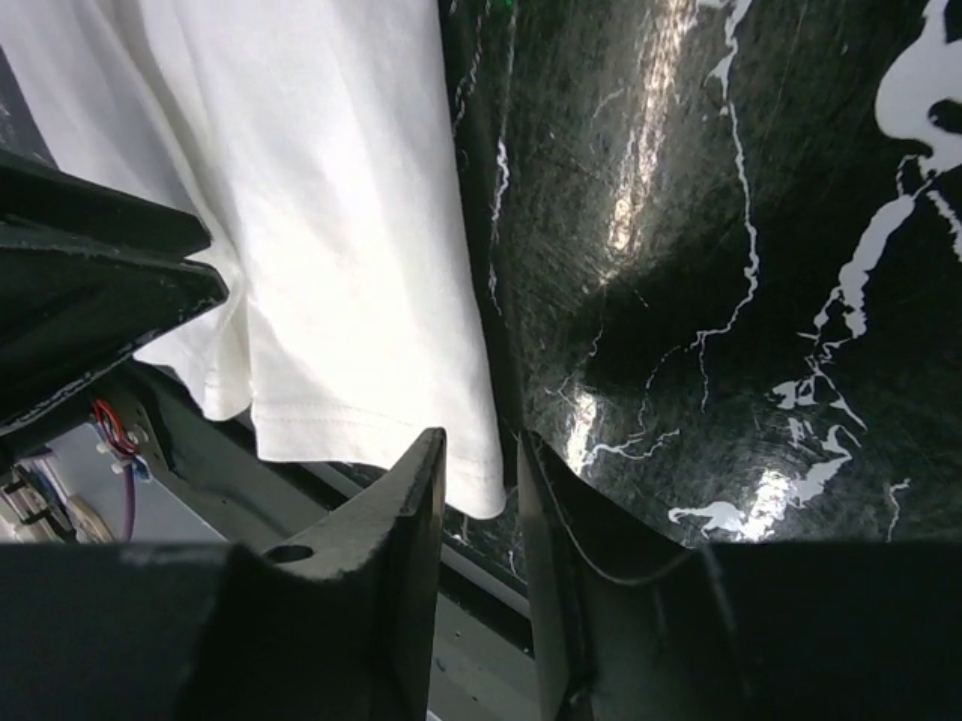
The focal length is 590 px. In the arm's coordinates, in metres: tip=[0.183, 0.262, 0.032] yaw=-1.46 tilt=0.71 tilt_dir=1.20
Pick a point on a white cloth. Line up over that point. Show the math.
White cloth: pixel (286, 120)
Going straight down, the gripper lands at: (533, 398)
Offset right in the image ≈ -0.072 m
Offset up in the image ≈ 0.068 m
Image right, in the arm's axes = (cos(yaw), sin(yaw)) = (cos(-1.46), sin(-1.46)) = (0.111, -0.994)
Image up, in the arm's axes = (-sin(yaw), cos(yaw)) = (0.994, 0.111)
Move = offset right × image right + offset up × image up = -0.072 × (0.111, -0.994) + 0.068 × (0.994, 0.111) = (0.060, 0.079) m
Goal = tip + move = (0.183, 0.262) + (0.060, 0.079) = (0.243, 0.341) m
Length of the move = √(0.060² + 0.079²) = 0.099 m
Lined up before moving (within 0.02 m)? 0.099 ≥ 0.02, so no
